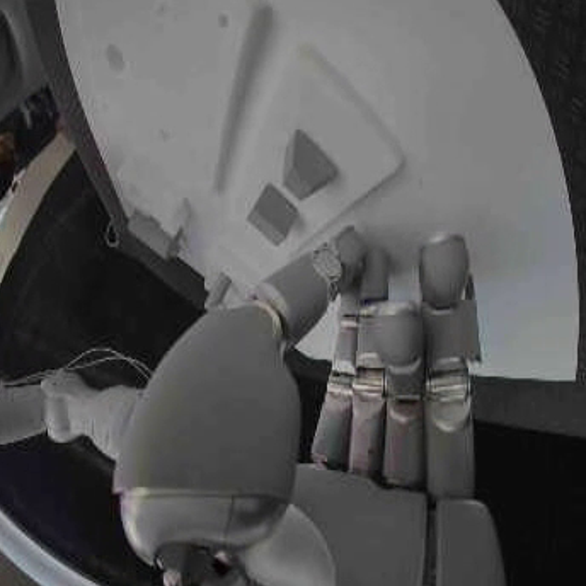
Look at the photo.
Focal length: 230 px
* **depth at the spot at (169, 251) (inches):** 10
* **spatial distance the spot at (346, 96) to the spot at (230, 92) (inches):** 2
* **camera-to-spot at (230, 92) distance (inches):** 3
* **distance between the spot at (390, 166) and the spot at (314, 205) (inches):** 2
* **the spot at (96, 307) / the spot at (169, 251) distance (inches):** 49
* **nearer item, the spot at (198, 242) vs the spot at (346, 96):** spot at (346, 96)
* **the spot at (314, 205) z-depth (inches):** 5
